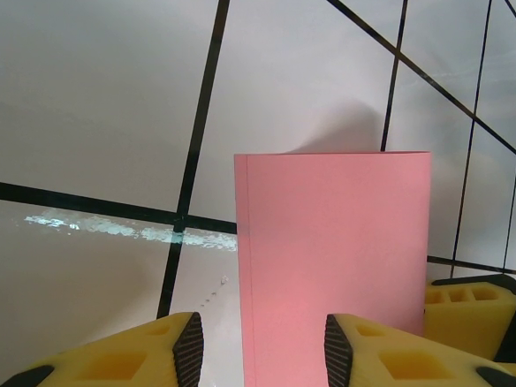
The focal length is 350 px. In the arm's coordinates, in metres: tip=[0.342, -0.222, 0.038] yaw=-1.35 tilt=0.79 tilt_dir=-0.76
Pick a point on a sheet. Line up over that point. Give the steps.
Sheet: at (331, 270)
Spot straight below the gripper: (206, 300)
Gap right in the picture ≈ 0.055 m
Gap up in the picture ≈ 0.002 m
Picture right, in the arm's axes = (cos(yaw), sin(yaw)) = (cos(-1.35), sin(-1.35)) = (0.219, -0.976)
Picture up, in the arm's axes = (-sin(yaw), cos(yaw)) = (0.976, 0.219)
Move = gap right × picture right + gap up × picture up = 0.055 × (0.219, -0.976) + 0.002 × (0.976, 0.219) = (0.014, -0.053) m
Goal = tip + move = (0.342, -0.222) + (0.014, -0.053) = (0.356, -0.275) m
Distance to move = √(0.014² + (-0.053)²) = 0.055 m
Lined up before the move (within 0.02 m)? 0.055 ≥ 0.02, so no
